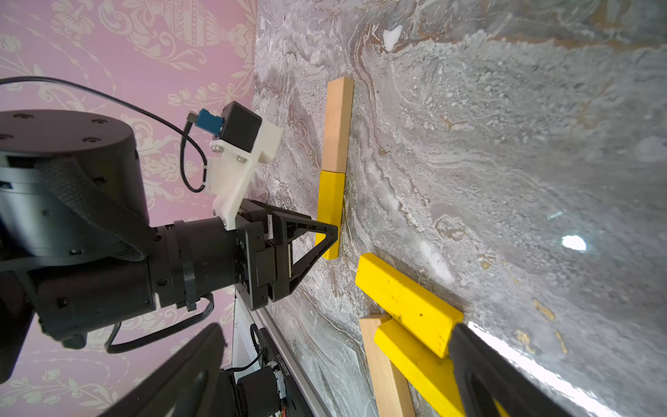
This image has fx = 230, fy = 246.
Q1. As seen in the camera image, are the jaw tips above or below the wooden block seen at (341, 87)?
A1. Below.

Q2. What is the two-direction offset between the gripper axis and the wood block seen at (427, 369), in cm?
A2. Right 6.1 cm / down 7.2 cm.

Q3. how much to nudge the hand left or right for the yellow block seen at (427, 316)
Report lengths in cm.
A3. Right 6.5 cm.

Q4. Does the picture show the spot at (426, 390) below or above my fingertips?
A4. Below.

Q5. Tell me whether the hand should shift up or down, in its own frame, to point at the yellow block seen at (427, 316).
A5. Down.

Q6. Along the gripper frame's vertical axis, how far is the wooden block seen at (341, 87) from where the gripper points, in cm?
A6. Up 8.1 cm.

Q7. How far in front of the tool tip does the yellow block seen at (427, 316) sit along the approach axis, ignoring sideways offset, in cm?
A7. Around 5.2 cm.

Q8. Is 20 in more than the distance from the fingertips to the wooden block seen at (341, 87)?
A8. Yes.

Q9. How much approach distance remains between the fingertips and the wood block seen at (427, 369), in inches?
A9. Around 1.2 in.

